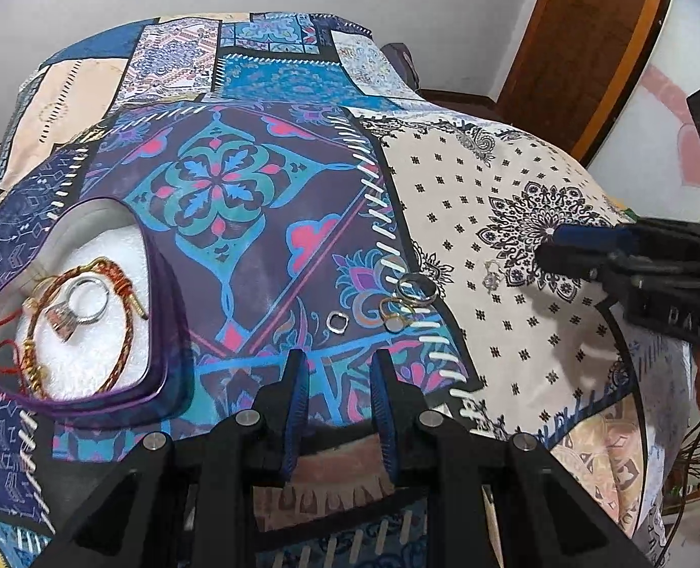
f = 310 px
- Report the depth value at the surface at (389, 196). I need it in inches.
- Roughly 7.2 inches.
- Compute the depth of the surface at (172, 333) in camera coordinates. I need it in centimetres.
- Somewhere near 10.1 centimetres.
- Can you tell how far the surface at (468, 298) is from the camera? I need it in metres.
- The depth is 0.167 metres.
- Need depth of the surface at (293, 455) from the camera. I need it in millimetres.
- That's 77 millimetres.
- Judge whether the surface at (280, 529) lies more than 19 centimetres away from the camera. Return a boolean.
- False
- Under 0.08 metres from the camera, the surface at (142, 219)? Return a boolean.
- False
